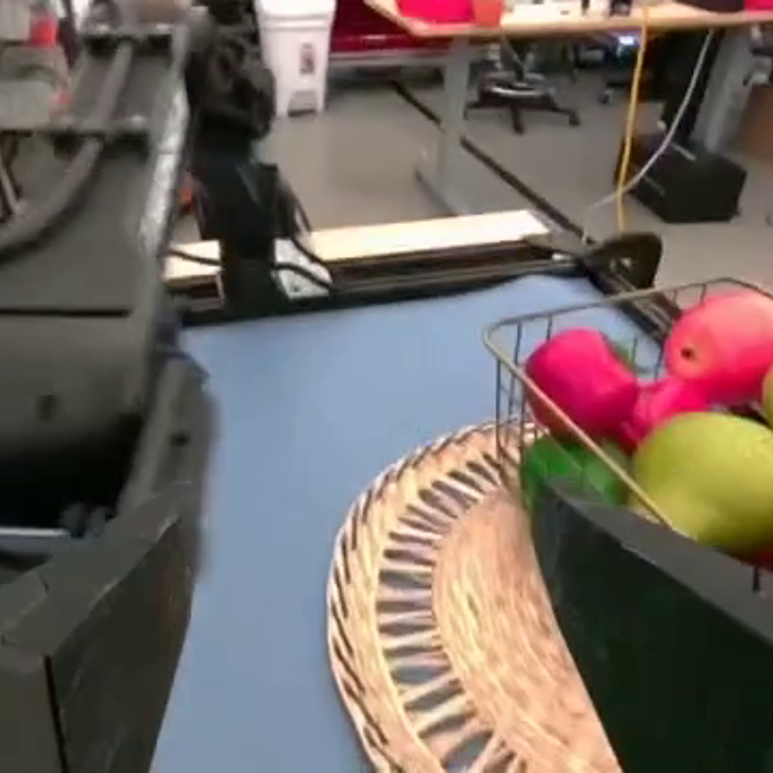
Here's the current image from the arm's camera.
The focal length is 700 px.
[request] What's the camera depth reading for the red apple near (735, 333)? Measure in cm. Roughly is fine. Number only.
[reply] 41
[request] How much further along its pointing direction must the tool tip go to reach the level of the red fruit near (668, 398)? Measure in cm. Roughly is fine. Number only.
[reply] 30
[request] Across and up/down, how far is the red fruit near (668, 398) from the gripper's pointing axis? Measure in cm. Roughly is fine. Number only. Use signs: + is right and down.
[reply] [22, 10]
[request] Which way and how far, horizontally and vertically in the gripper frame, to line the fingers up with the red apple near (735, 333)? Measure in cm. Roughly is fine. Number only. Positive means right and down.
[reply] [25, 6]
